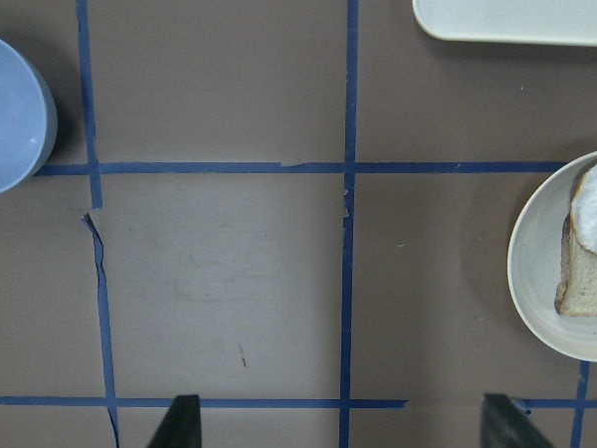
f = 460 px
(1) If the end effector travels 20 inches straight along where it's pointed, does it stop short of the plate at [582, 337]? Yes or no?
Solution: no
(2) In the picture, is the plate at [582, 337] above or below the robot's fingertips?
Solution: above
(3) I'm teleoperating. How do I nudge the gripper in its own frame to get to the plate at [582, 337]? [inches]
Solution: 10.2 inches to the right, then 2.7 inches down, then 11.2 inches forward
